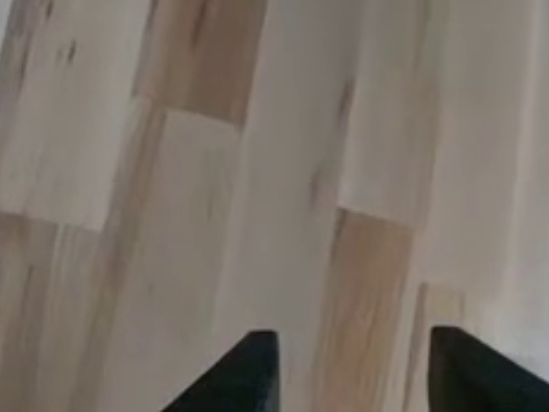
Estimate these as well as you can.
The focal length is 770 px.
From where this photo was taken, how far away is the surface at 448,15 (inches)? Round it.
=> The camera is 13 in from the surface at 448,15.
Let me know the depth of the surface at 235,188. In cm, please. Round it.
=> About 28 cm from the camera.
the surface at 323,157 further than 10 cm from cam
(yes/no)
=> yes
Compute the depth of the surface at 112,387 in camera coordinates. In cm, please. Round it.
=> Roughly 25 cm.
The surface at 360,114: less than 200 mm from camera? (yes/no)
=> no
